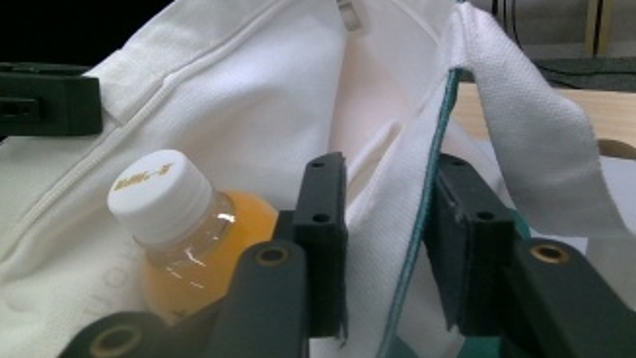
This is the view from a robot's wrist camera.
1. If you faced the camera, which of your ears, left or right, would be nearer to the bottle near (x=195, y=224)?
Right.
2. The bottle near (x=195, y=224) lands on which side, right or left, if the image is flipped top-to-bottom?
Left.
